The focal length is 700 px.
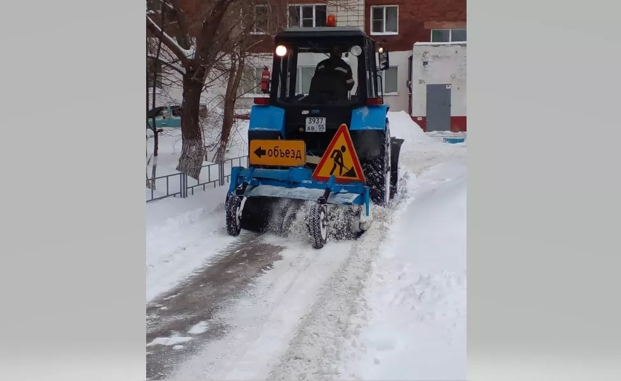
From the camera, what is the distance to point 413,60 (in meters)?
6.42

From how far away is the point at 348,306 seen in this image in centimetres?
459

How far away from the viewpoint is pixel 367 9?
6719 millimetres

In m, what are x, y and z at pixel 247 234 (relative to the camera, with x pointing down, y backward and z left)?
(0.40, -6.32, 0.57)

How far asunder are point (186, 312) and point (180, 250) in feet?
3.95

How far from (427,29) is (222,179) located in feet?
9.02

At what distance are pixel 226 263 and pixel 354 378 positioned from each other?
191cm

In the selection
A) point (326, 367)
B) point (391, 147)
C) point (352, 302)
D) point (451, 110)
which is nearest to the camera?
point (326, 367)

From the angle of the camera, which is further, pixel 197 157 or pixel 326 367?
pixel 197 157

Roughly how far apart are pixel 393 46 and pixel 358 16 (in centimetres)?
44

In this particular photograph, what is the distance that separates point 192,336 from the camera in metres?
4.35

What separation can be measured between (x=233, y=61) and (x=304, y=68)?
1138 millimetres

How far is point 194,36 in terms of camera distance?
6.80m

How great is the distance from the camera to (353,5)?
6.80 meters

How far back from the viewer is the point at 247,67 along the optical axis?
7.36 metres

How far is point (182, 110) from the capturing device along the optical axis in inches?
283

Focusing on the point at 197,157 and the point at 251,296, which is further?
the point at 197,157

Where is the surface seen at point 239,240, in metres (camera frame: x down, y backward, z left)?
(0.44, -6.14, 0.62)

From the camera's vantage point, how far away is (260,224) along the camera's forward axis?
6355mm

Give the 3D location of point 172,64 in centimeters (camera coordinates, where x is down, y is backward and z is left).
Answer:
(-118, -653, 129)

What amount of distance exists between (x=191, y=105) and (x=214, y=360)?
388cm

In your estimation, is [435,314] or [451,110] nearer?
[435,314]

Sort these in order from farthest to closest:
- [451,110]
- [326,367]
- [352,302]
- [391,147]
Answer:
[391,147] → [451,110] → [352,302] → [326,367]
